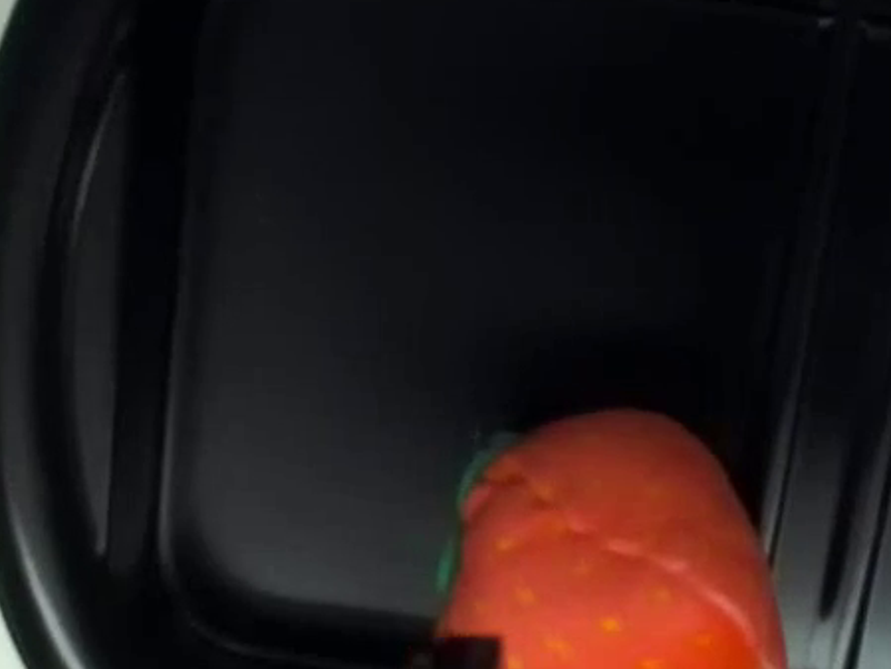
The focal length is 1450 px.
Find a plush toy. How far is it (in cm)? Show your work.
Location: (608, 570)
Edges: (443, 619), (762, 555)
Span in pixels = sqrt((762 - 443)^2 + (619 - 555)^2) = 325 px
Real span ≈ 4.8 cm
Depth = focal length * real span / span in pixels = 1450 * 4.8 / 325 = 21.4 cm
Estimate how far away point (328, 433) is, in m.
0.253
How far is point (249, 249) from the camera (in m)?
0.245
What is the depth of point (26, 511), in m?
0.234
